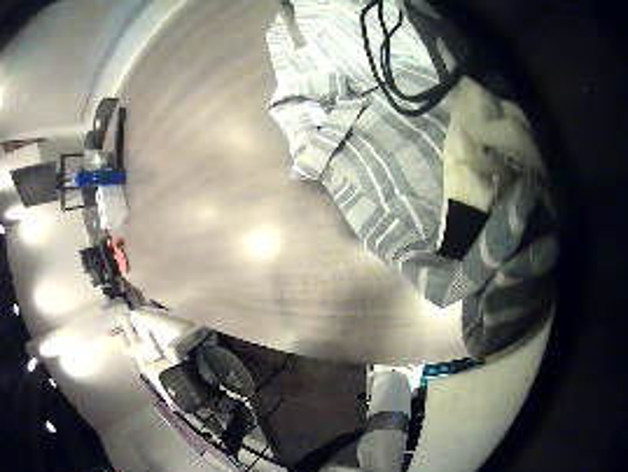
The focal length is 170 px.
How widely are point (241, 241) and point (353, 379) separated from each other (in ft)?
4.96

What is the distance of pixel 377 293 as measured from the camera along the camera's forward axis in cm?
25.0

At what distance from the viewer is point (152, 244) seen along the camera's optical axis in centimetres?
40.8

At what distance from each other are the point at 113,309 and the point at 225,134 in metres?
5.10

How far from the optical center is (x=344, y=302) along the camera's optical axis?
264 mm

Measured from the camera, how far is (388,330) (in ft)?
0.82

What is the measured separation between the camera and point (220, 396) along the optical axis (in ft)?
3.00

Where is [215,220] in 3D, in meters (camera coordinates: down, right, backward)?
(-0.035, -0.191, -0.310)

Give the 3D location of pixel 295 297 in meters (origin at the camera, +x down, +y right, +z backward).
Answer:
(0.104, -0.028, -0.287)

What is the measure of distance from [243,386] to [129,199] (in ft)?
4.45

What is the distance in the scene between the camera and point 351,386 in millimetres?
1193

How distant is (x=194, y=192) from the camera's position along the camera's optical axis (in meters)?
0.32

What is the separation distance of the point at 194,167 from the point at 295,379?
1.82m

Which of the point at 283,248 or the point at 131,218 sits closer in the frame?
the point at 283,248

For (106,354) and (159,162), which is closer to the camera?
(159,162)

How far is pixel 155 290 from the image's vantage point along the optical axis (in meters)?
0.46

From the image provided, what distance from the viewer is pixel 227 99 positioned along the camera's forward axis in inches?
10.22

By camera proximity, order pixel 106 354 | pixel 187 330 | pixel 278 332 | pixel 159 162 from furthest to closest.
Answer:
pixel 106 354 > pixel 187 330 > pixel 159 162 > pixel 278 332

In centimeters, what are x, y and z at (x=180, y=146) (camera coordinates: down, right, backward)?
(-22.9, -29.0, -30.8)

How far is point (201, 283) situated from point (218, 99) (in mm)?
426

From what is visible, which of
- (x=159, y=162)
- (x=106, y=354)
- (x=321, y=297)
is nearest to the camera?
(x=321, y=297)

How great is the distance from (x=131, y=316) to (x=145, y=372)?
0.99 metres

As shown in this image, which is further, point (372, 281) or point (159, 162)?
point (159, 162)
